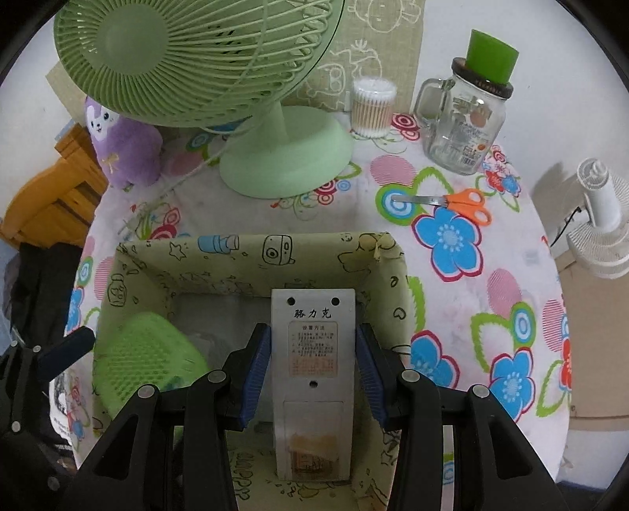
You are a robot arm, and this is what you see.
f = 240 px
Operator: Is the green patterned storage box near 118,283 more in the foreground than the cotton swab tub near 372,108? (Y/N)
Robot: Y.
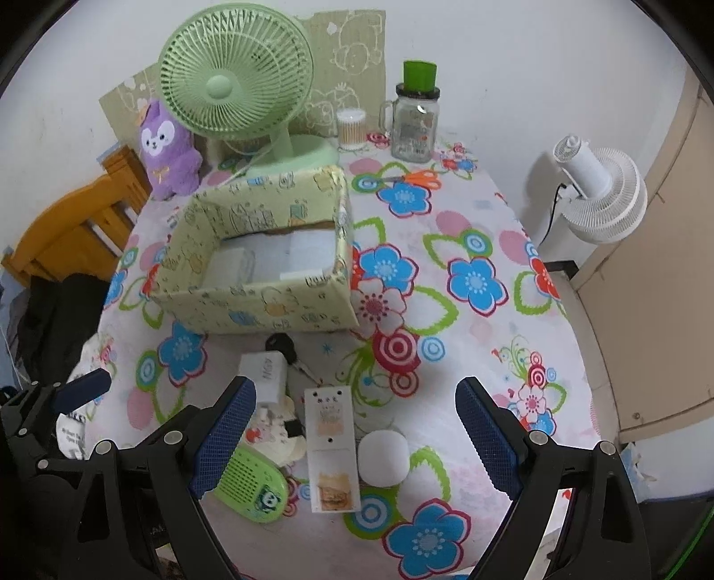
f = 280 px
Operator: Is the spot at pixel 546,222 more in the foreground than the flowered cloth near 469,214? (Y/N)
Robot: N.
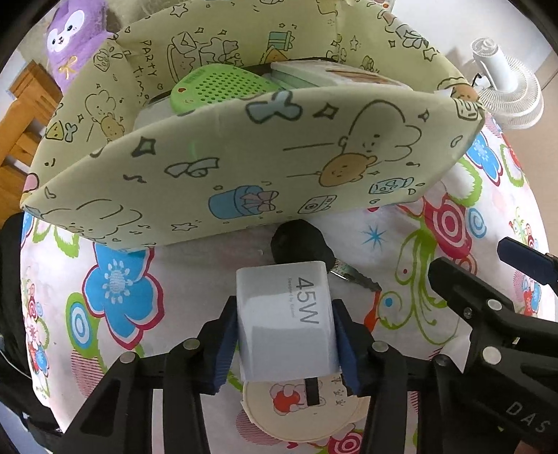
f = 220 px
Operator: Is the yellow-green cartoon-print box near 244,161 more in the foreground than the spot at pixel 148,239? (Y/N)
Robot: Y.
